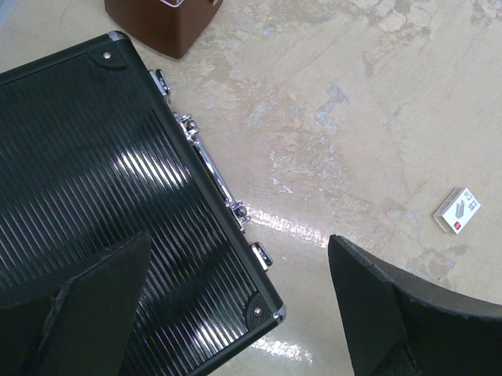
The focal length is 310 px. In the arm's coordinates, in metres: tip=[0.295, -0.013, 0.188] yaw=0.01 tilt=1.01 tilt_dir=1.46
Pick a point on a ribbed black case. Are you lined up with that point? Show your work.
Ribbed black case: at (102, 168)
Going straight down, the gripper lands at: (219, 239)
Error right in the image ≈ -0.095 m
Error up in the image ≈ 0.057 m
Image right, in the arm's axes = (cos(yaw), sin(yaw)) = (cos(0.01), sin(0.01)) = (1.000, 0.010)
Image up, in the arm's axes = (-sin(yaw), cos(yaw)) = (-0.010, 1.000)
Move = error right * image right + error up * image up = -0.095 * (1.000, 0.010) + 0.057 * (-0.010, 1.000) = (-0.096, 0.056) m
Target = tip + move = (0.295, -0.013) + (-0.096, 0.056) = (0.199, 0.043) m
Length of the move = sqrt((-0.096)^2 + 0.056^2) = 0.111 m
Lined up (within 0.02 m)? 0.111 >= 0.02, so no
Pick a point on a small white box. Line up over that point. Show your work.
Small white box: at (456, 211)
Going straight down, the gripper lands at: (219, 239)
Error right in the image ≈ 0.287 m
Error up in the image ≈ 0.032 m
Image right, in the arm's axes = (cos(yaw), sin(yaw)) = (cos(0.01), sin(0.01)) = (1.000, 0.010)
Image up, in the arm's axes = (-sin(yaw), cos(yaw)) = (-0.010, 1.000)
Move = error right * image right + error up * image up = 0.287 * (1.000, 0.010) + 0.032 * (-0.010, 1.000) = (0.287, 0.035) m
Target = tip + move = (0.295, -0.013) + (0.287, 0.035) = (0.582, 0.022) m
Length of the move = sqrt(0.287^2 + 0.035^2) = 0.289 m
Lined up to begin with (within 0.02 m)? 0.289 >= 0.02, so no
